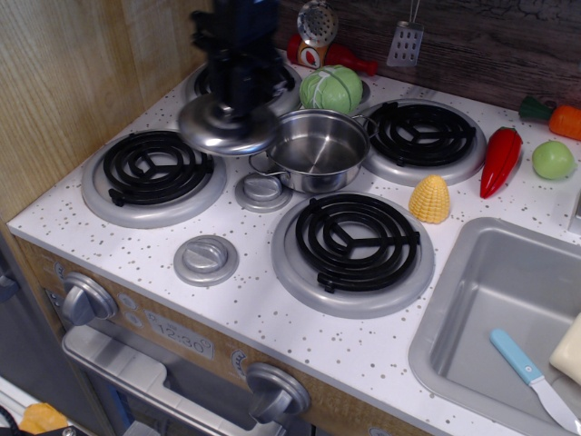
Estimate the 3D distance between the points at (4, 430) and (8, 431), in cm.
0.2
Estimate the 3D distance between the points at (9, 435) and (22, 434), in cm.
0.6
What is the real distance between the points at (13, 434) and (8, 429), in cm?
0.4
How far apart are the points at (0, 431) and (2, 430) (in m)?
0.001
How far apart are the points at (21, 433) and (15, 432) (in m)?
0.003
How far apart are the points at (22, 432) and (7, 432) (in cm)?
0.7
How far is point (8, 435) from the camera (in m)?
0.249
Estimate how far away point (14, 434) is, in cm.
24.9
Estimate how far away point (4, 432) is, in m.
0.250
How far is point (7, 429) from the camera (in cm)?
25.1
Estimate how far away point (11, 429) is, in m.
0.251
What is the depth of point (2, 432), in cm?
25.0
